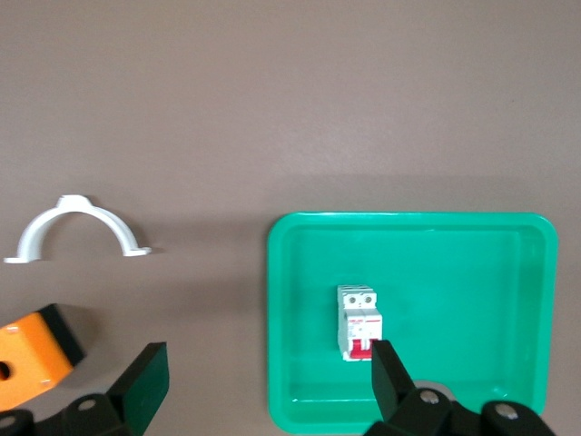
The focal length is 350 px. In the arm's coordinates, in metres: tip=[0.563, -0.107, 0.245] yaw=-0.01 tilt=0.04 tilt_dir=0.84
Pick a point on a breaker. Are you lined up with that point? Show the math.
Breaker: at (359, 318)
Going straight down, the gripper lands at: (275, 256)
Gap right in the image: about 0.086 m
Gap up in the image: about -0.058 m
Image right, in the arm's axes = (cos(yaw), sin(yaw)) = (cos(-0.01), sin(-0.01)) = (1.000, -0.010)
Image up, in the arm's axes = (-sin(yaw), cos(yaw)) = (0.010, 1.000)
Move = gap right * image right + gap up * image up = 0.086 * (1.000, -0.010) + (-0.058) * (0.010, 1.000) = (0.085, -0.059) m
New position = tip + move = (0.563, -0.107) + (0.085, -0.059) = (0.648, -0.166) m
Length of the move = sqrt(0.085^2 + (-0.059)^2) = 0.103 m
Lined up (within 0.02 m)? 0.103 >= 0.02, so no
